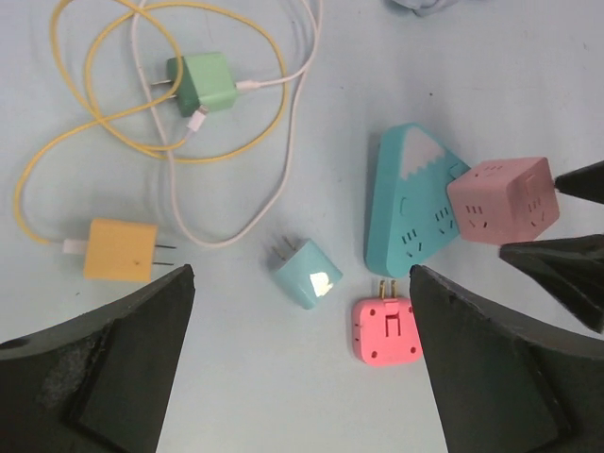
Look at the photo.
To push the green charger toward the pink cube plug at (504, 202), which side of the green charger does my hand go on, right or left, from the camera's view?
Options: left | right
left

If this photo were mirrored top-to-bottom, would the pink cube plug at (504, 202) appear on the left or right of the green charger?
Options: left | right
right

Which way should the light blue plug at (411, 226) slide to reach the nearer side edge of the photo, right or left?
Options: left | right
right

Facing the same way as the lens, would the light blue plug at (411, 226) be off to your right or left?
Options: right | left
right

